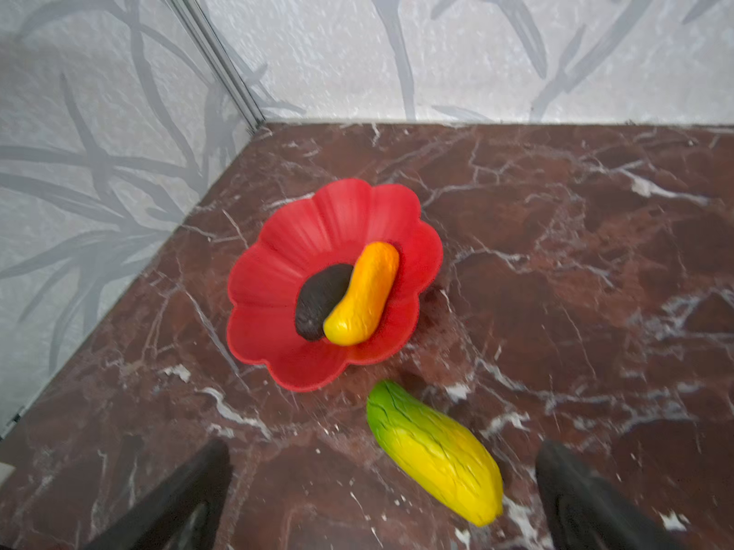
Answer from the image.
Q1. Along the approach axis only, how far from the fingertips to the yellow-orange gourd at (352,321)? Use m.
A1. Estimated 0.192 meters.

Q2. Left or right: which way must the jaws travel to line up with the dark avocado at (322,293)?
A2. I'd say left.

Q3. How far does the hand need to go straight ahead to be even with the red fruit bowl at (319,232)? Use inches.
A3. Looks like 13.5 inches.

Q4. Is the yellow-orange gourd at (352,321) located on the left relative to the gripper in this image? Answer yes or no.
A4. yes

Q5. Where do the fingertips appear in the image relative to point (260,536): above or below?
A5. In the image, the fingertips are above point (260,536).

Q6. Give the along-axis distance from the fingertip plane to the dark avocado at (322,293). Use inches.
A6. It's 8.8 inches.

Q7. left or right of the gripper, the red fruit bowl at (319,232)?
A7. Left, no doubt.

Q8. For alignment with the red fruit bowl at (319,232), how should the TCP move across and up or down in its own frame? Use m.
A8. To center the red fruit bowl at (319,232) on the tool axis, the gripper moves 0.078 meters to the left and 0.052 meters down.

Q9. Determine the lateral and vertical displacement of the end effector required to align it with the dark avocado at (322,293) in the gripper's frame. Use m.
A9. To line the gripper up with the dark avocado at (322,293) in its own frame, it should move 0.057 meters to the left and 0.074 meters down.

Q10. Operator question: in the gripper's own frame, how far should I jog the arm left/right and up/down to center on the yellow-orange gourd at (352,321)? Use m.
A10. Move 0.023 meters to the left and 0.087 meters down.

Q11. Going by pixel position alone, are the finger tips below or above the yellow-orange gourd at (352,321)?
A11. The finger tips appear below the yellow-orange gourd at (352,321) in the image.

